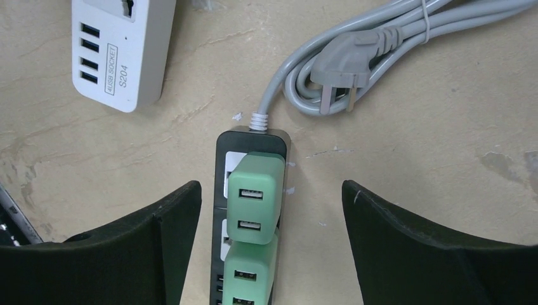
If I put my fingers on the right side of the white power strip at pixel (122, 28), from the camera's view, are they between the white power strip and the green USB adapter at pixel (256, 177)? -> Yes.
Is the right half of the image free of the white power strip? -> Yes.
